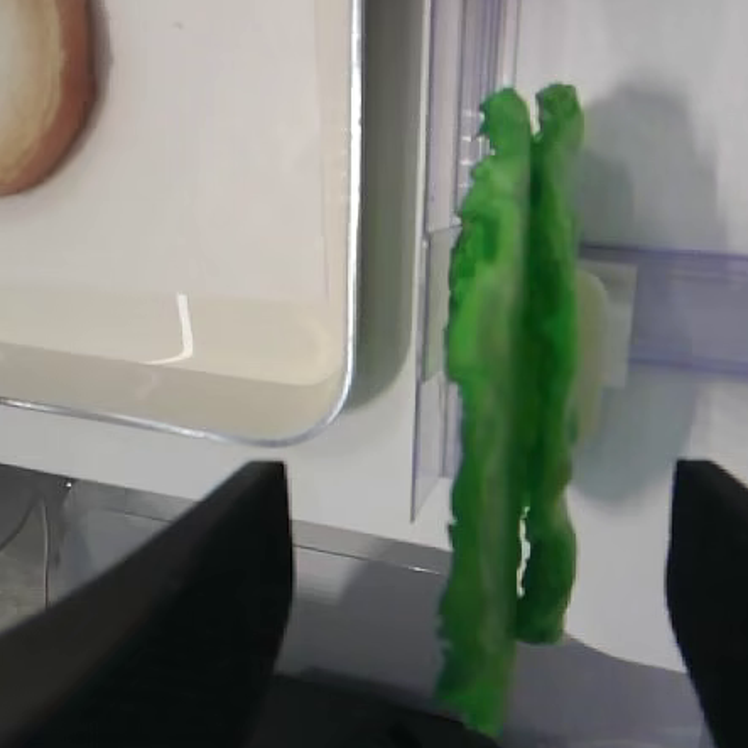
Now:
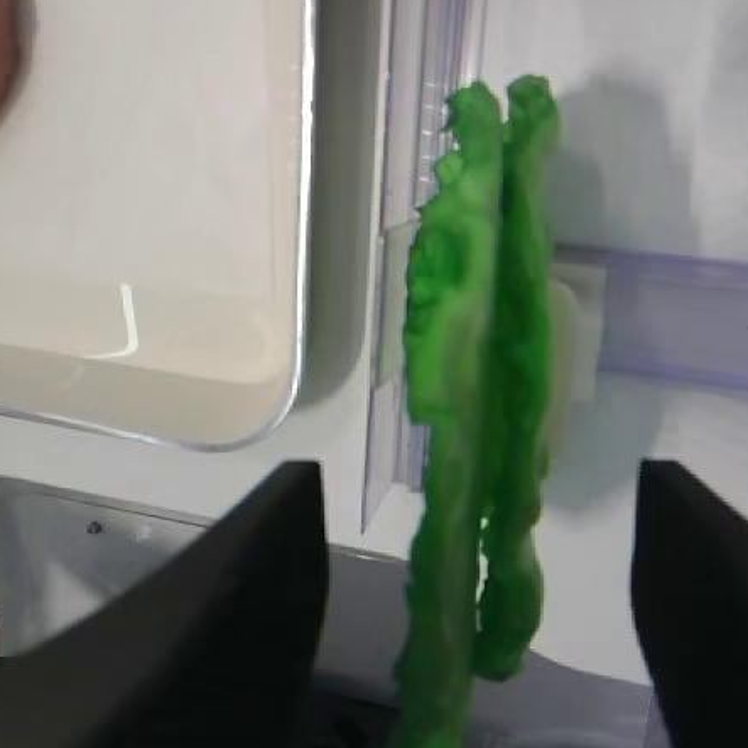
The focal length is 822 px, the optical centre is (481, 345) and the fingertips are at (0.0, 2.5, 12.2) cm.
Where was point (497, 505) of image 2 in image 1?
[531, 469]
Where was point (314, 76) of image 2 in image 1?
[362, 94]
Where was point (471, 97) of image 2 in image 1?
[501, 99]
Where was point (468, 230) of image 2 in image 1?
[498, 212]
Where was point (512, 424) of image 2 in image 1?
[543, 394]
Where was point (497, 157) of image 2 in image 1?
[525, 152]
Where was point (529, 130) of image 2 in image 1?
[556, 131]
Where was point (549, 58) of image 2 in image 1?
[579, 69]
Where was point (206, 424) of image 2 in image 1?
[265, 422]
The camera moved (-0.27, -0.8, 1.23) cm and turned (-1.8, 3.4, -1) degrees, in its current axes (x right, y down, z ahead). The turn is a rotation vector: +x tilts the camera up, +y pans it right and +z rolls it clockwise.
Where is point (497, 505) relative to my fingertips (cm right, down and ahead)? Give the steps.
Same point in image 1: (531, 469)
Lens distortion: small
Corrected for the turn = (531, 469) rotated by (1.8, -3.4, 1) degrees = (480, 443)
Parallax in y = 443 - 505 = -62 px
Pixels from centre = 443 - 345 = 98 px
Depth = (focal length * move down - pixels from centre * move ahead) / parallax = (822 * (-0.8) - 98 * 1.23) / (-62) = (-657.6 - 120.54) / (-62) = -778.14 / (-62) = 12.6 cm
Right of the camera = (x - centre x) * depth / focal length = (497 - 481) * 12.6 / 822 = 0.2 cm
Down from the camera = (y - centre y) * depth / focal length = (505 - 345) * 12.6 / 822 = 2.5 cm
Offset = (right, down, depth) - fingertips = (0.2, 2.5, 12.6) - (0.0, 2.5, 12.2) = (0.2, 0.0, 0.4) cm
If I closed now, would that point be between the fingertips? yes
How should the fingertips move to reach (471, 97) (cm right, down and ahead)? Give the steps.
Same point in image 1: (501, 99)
Lens distortion: small
Corrected for the turn = (501, 99) rotated by (1.8, -3.4, 1) degrees = (457, 71)
Parallax in y = 71 - 97 = -26 px
Pixels from centre = 71 - 345 = -274 px
Depth = (focal length * move down - pixels from centre * move ahead) / parallax = (822 * (-0.8) - (-274) * 1.23) / (-26) = (-657.6 - (-337.02)) / (-26) = -320.58 / (-26) = 12.3 cm
Right of the camera = (x - centre x) * depth / focal length = (471 - 481) * 12.3 / 822 = -0.1 cm
Down from the camera = (y - centre y) * depth / focal length = (97 - 345) * 12.3 / 822 = -3.7 cm
Offset = (right, down, depth) - fingertips = (-0.1, -3.7, 12.3) - (0.0, 2.5, 12.2) = (-0.1, -6.2, 0.1) cm
If I closed now, would that point be between the fingertips? no
